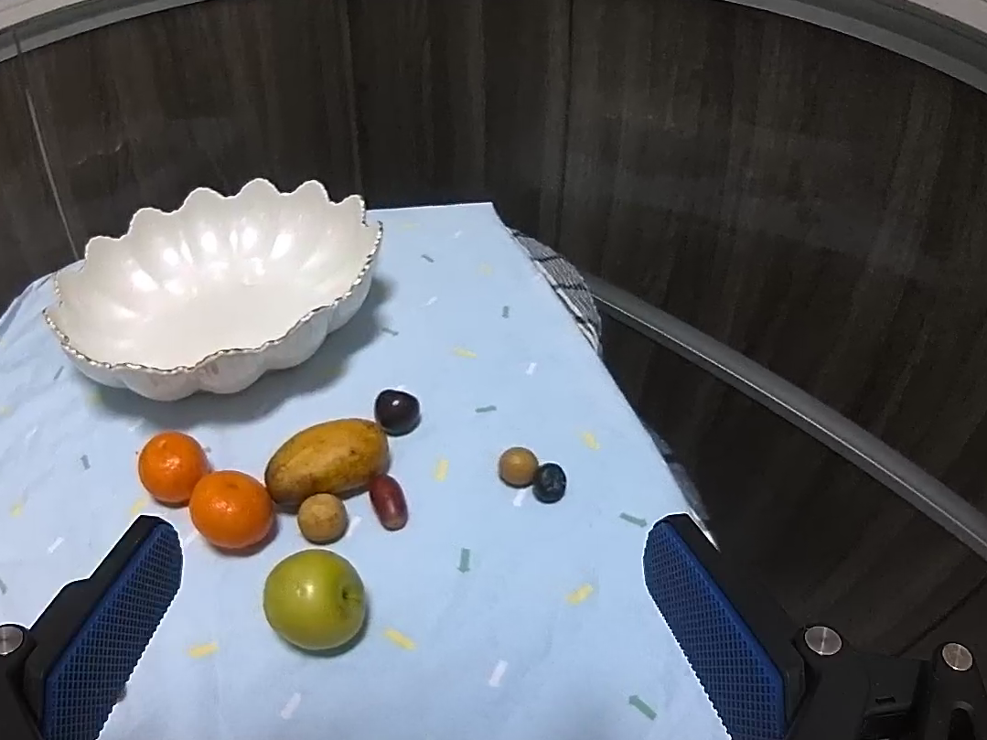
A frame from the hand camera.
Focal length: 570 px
**Question:** If this photo were flipped horizontally, which side would the mango located at 327,457 be on, left or right?
**Answer:** Right

**Question:** If only the right half of the picture were kept, would the mango located at 327,457 be cropped out?
**Answer:** Yes

